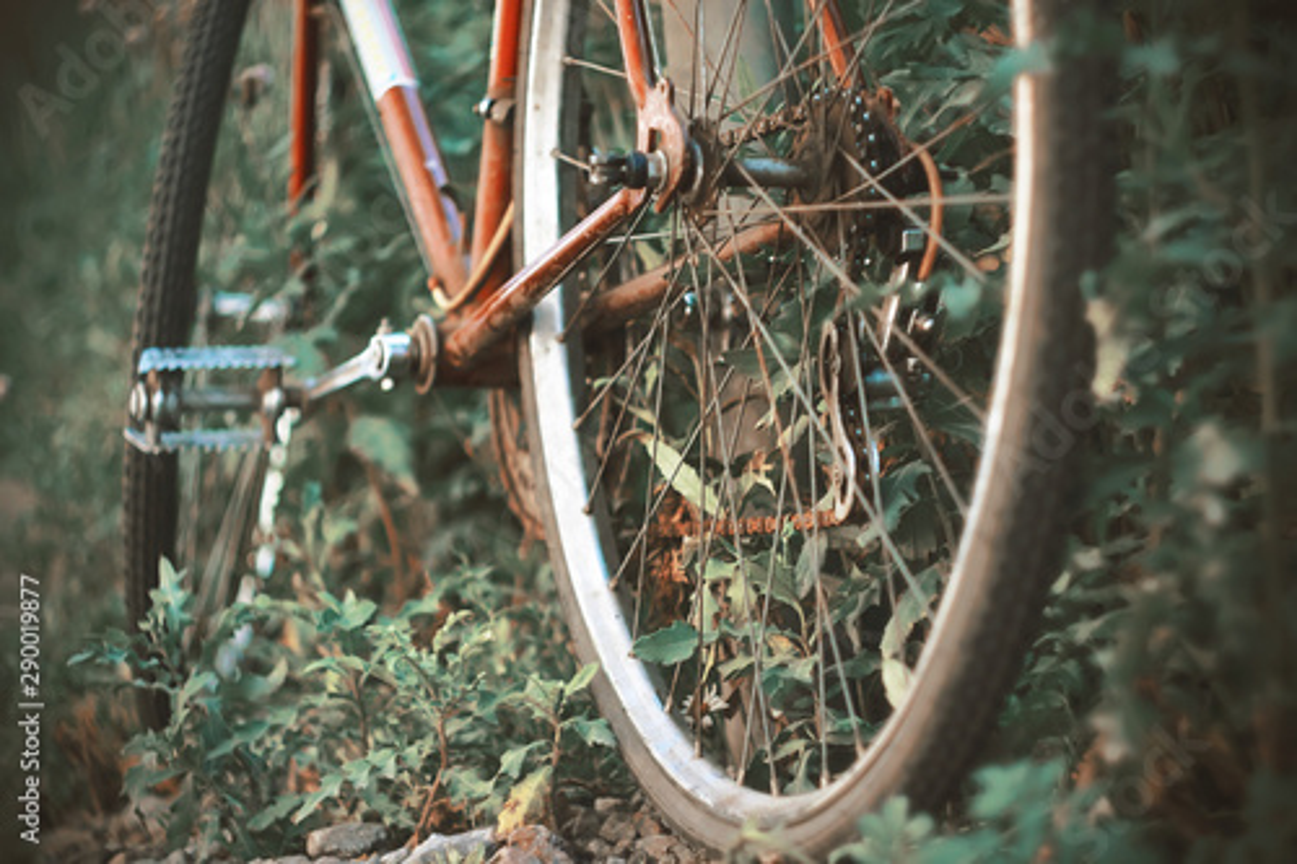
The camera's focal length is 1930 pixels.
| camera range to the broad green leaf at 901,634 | 97 cm |
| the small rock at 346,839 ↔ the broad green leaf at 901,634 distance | 39 cm |
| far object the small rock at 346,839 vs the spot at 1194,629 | The small rock at 346,839 |
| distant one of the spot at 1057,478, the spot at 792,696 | The spot at 792,696 |
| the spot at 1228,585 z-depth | 78 cm |
